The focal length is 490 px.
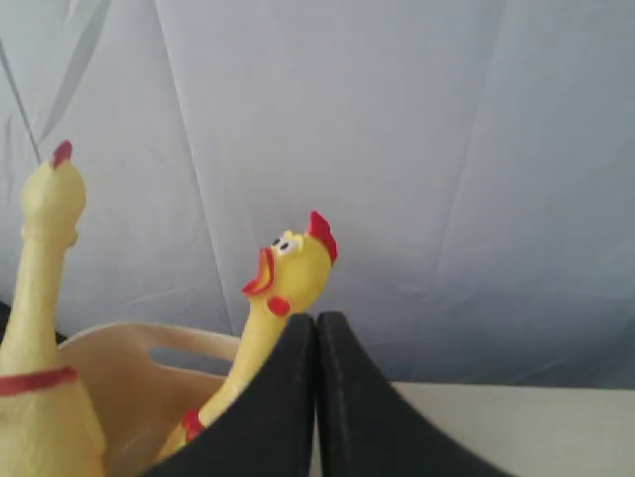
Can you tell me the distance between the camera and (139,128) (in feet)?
1.493

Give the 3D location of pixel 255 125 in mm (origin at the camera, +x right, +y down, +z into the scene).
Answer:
(-54, -83, 440)

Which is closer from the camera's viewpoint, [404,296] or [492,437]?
[492,437]

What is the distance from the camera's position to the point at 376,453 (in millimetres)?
63

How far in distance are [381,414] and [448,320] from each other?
1.838 ft

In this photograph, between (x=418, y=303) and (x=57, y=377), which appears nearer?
(x=57, y=377)

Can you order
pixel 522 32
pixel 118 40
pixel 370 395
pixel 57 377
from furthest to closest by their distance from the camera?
1. pixel 118 40
2. pixel 522 32
3. pixel 57 377
4. pixel 370 395

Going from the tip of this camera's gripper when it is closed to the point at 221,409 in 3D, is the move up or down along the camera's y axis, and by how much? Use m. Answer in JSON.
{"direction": "down", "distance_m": 0.093}

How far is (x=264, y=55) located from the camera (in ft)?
1.292

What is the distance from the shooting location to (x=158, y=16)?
1.249ft

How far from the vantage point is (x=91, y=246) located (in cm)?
57.0

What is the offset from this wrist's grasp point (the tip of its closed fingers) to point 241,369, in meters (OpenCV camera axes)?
(-0.049, 0.069, 0.208)

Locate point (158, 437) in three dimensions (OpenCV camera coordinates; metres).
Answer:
(-0.132, 0.184, 0.414)

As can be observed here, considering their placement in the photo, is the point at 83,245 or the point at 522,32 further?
the point at 83,245

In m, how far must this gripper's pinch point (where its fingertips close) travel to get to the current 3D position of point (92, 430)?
0.245

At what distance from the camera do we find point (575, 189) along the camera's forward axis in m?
0.455

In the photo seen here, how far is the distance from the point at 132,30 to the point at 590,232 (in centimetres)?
45.9

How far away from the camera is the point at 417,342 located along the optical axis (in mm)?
641

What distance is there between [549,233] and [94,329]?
0.423 meters

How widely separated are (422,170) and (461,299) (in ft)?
0.653

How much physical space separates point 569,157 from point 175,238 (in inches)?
15.89

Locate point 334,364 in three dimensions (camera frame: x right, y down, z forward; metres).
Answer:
(0.004, 0.027, 0.091)

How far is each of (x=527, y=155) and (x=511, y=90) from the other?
0.226 feet

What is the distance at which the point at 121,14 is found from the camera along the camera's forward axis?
383 millimetres

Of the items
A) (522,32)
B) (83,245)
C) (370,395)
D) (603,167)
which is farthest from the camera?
(83,245)

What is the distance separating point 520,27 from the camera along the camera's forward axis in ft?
1.176

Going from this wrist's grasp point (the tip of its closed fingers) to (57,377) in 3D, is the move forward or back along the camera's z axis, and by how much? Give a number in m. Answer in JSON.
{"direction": "forward", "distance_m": 0.174}
